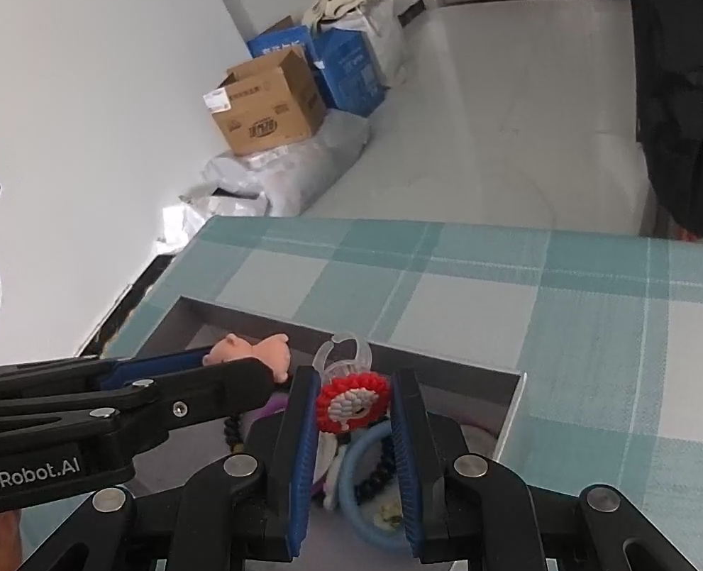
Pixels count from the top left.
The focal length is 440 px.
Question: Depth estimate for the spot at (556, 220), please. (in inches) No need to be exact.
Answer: 32 in

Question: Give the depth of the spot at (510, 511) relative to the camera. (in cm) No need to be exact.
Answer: 7 cm

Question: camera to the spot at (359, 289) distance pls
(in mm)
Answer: 273 mm

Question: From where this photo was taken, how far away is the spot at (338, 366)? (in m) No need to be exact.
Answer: 0.14 m

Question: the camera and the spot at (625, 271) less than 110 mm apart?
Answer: no

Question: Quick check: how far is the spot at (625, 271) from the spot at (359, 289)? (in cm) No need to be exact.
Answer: 16 cm

